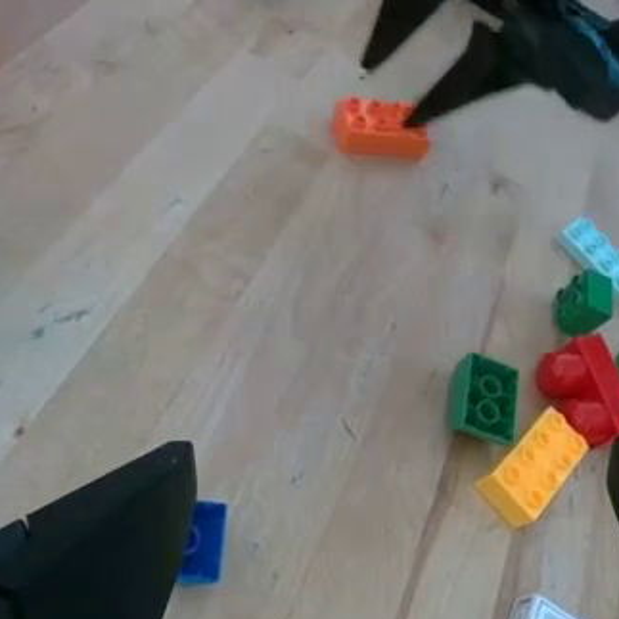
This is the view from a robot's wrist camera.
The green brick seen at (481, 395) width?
Around 3.6 cm.
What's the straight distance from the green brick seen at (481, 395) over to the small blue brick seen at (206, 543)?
Around 16.6 cm.
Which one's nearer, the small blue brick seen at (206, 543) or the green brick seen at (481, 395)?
The small blue brick.
